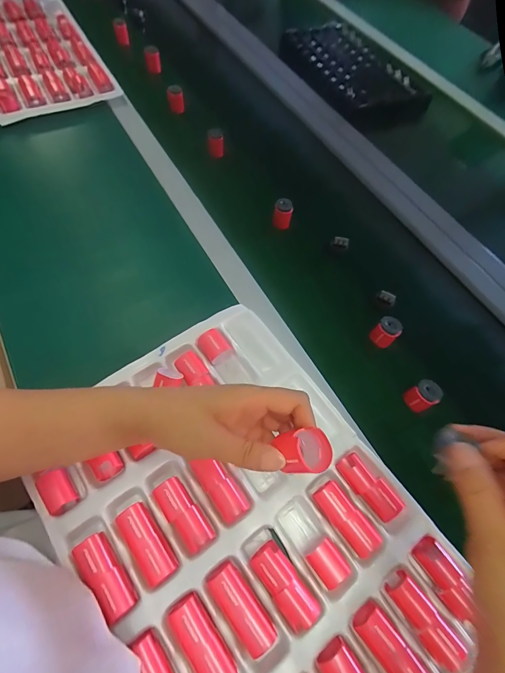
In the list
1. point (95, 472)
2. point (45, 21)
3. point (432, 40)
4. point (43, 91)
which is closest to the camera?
point (95, 472)

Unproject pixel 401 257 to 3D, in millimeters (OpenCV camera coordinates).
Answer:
(371, -196, 856)

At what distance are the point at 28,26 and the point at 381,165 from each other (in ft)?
2.712

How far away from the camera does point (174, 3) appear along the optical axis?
902 millimetres

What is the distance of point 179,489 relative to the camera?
1.161 ft

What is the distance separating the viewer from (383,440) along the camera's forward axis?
0.936 meters

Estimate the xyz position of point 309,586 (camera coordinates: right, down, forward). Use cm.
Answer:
(5.4, 23.9, 32.8)

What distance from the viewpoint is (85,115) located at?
647mm

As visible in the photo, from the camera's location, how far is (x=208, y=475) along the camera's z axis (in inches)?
14.57

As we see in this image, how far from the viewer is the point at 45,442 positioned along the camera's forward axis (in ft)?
0.908

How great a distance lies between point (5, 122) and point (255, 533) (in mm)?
785

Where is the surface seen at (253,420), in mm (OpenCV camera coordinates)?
(1, 67, 274)

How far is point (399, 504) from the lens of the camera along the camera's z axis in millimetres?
360

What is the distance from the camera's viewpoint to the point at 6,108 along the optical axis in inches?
24.22

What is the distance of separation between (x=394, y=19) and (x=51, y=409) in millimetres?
1590

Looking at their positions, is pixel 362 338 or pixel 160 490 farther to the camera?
pixel 362 338

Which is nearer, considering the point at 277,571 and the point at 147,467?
the point at 277,571

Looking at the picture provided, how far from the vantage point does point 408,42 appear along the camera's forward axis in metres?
1.239

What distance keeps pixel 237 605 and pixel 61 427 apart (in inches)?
8.74

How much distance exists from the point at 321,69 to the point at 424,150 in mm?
311

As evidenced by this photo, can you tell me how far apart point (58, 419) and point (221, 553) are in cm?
20.3

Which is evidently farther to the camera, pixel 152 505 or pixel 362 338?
pixel 362 338

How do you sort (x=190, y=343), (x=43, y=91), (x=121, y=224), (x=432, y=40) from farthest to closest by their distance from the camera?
1. (x=432, y=40)
2. (x=43, y=91)
3. (x=121, y=224)
4. (x=190, y=343)
